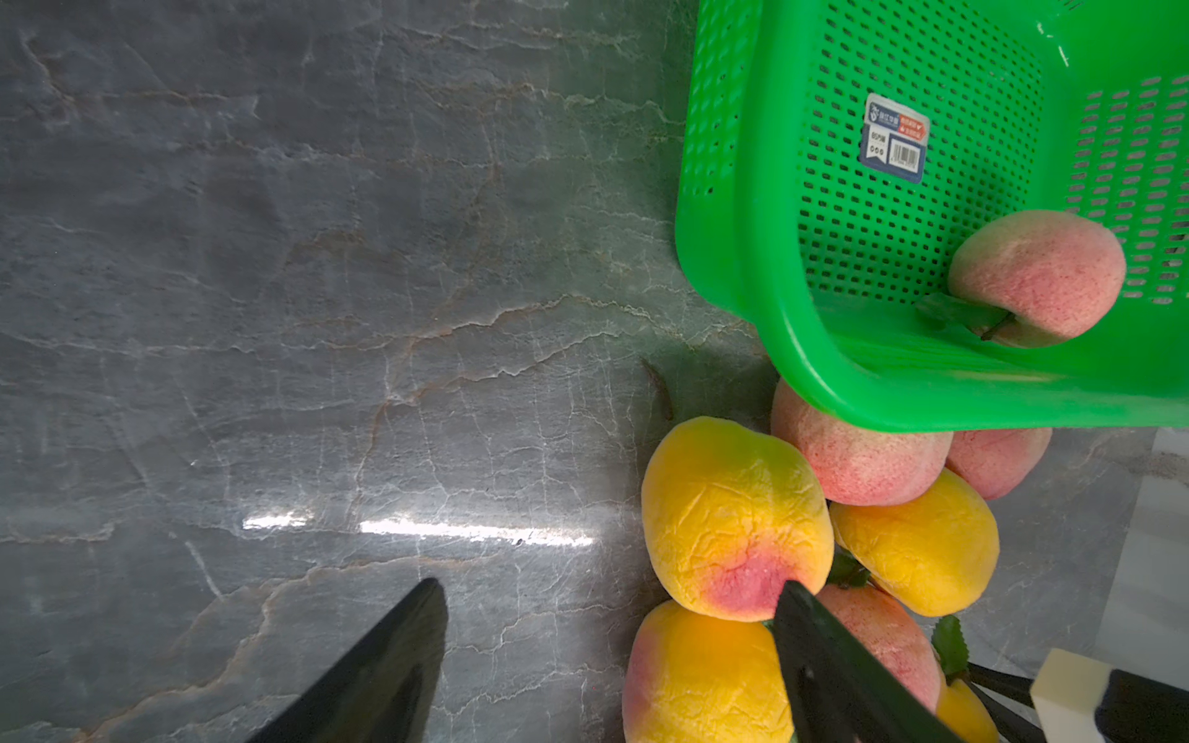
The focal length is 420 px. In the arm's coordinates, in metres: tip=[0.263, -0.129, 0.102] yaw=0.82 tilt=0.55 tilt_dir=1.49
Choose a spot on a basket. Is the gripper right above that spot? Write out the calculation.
Basket: at (815, 243)
Where the gripper would land: (509, 465)
Error right in the picture ≈ 0.167 m
Error up in the picture ≈ 0.094 m
Picture right, in the arm's axes = (cos(yaw), sin(yaw)) = (cos(0.82), sin(0.82)) = (0.682, 0.731)
Picture up, in the arm's axes = (-sin(yaw), cos(yaw)) = (-0.731, 0.682)
Move = error right × picture right + error up × picture up = 0.167 × (0.682, 0.731) + 0.094 × (-0.731, 0.682) = (0.045, 0.186) m
Goal = tip + move = (0.263, -0.129) + (0.045, 0.186) = (0.308, 0.057) m
Length of the move = √(0.045² + 0.186²) = 0.191 m
Lined up (within 0.02 m)? 0.191 ≥ 0.02, so no
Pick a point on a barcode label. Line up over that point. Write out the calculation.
Barcode label: at (901, 156)
Where the gripper would land: (509, 465)
Error right in the picture ≈ 0.226 m
Error up in the picture ≈ 0.143 m
Picture right, in the arm's axes = (cos(yaw), sin(yaw)) = (cos(0.82), sin(0.82)) = (0.682, 0.731)
Picture up, in the arm's axes = (-sin(yaw), cos(yaw)) = (-0.731, 0.682)
Move = error right × picture right + error up × picture up = 0.226 × (0.682, 0.731) + 0.143 × (-0.731, 0.682) = (0.050, 0.263) m
Goal = tip + move = (0.263, -0.129) + (0.050, 0.263) = (0.313, 0.134) m
Length of the move = √(0.050² + 0.263²) = 0.268 m
Lined up already (within 0.02 m)? 0.268 ≥ 0.02, so no
